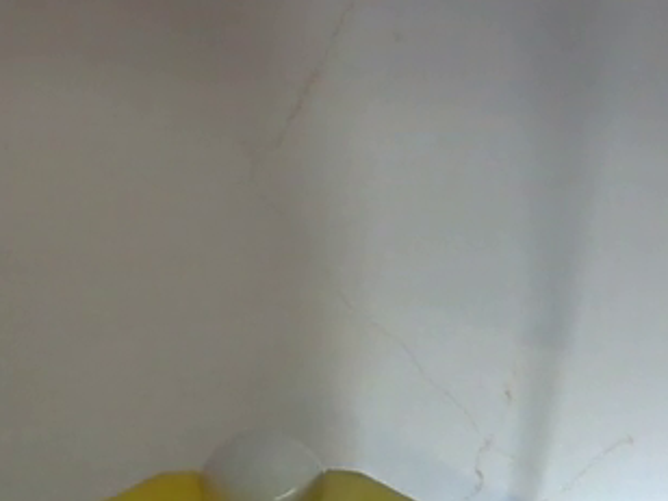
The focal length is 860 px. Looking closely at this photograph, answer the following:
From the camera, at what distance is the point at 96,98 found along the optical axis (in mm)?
219

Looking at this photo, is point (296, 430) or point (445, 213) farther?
point (445, 213)

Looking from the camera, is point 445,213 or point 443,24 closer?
point 443,24

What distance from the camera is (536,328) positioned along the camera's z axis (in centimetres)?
37.9

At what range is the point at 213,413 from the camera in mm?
267

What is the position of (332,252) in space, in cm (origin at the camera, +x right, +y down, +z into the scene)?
(-0.1, 0.1, 28.8)

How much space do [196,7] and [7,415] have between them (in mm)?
122

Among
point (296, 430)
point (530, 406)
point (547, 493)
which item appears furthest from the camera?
point (547, 493)

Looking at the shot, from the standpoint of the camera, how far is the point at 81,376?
23.3cm

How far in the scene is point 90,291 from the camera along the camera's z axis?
0.229 meters

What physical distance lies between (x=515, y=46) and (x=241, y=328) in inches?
6.08

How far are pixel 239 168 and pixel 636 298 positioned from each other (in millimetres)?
253

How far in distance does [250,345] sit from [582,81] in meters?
0.189

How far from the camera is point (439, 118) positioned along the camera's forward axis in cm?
31.0

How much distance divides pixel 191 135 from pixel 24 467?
4.04 inches

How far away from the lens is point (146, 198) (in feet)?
0.772

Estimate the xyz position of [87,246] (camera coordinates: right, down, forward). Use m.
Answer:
(-0.067, -0.001, 0.226)

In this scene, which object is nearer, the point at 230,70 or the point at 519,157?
the point at 230,70

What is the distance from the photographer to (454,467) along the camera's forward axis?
359 mm

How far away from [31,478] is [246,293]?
83 millimetres

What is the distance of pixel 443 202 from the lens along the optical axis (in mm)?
321

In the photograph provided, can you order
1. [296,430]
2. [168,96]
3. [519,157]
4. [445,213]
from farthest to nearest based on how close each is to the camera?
1. [519,157]
2. [445,213]
3. [296,430]
4. [168,96]

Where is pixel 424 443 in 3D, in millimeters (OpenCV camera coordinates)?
(35, 75, 342)
